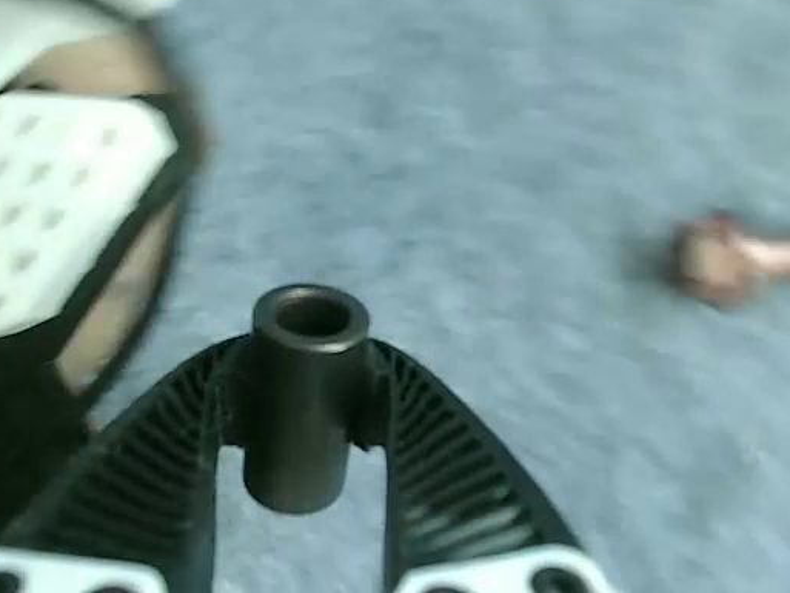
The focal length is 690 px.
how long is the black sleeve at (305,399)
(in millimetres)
approximately 40 millimetres
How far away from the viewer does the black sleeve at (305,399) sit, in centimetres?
approximately 10.7 centimetres
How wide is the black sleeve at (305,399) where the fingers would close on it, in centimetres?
approximately 2.1 centimetres
